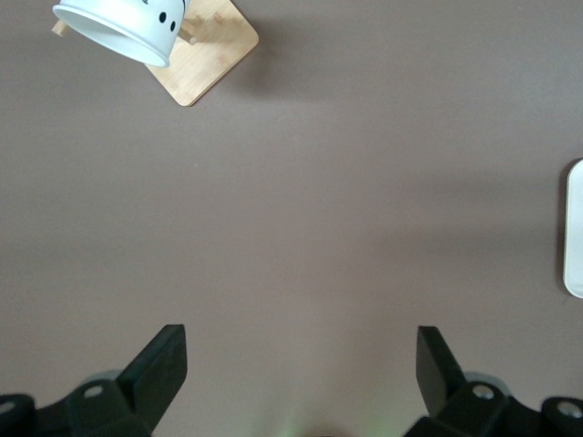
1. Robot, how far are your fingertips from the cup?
29.7 centimetres
